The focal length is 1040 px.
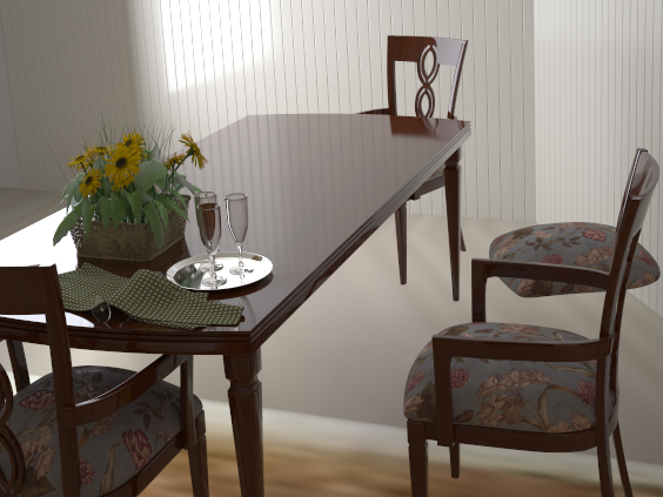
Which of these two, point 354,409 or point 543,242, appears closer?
point 543,242

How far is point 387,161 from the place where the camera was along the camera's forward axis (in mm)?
2700

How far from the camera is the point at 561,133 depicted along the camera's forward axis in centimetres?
417

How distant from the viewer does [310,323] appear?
3660mm

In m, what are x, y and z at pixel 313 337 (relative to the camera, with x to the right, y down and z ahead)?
(-0.06, 0.30, 3.55)

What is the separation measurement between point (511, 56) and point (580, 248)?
6.72 feet

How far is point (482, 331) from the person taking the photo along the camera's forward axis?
2041mm

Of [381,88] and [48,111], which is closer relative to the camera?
[381,88]

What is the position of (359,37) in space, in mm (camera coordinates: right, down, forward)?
(124, -944, 4578)

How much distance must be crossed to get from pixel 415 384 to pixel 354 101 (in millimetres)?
2873

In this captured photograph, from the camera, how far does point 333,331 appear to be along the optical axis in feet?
11.8

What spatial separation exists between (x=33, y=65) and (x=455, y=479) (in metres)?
3.49

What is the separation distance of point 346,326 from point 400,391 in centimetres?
52

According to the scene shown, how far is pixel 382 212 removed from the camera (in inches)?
92.6

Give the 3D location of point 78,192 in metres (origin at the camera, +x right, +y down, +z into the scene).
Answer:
(-0.52, -0.12, 2.11)

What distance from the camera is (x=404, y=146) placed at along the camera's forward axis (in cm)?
284

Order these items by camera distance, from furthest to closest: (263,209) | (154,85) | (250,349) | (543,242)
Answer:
(154,85) → (543,242) → (263,209) → (250,349)

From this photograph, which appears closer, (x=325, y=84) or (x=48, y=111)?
(x=325, y=84)

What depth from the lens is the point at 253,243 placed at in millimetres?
2135

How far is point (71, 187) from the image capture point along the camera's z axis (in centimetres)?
210

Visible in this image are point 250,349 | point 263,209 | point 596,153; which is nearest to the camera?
point 250,349

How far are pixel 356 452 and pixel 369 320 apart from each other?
872 millimetres

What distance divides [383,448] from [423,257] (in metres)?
1.47
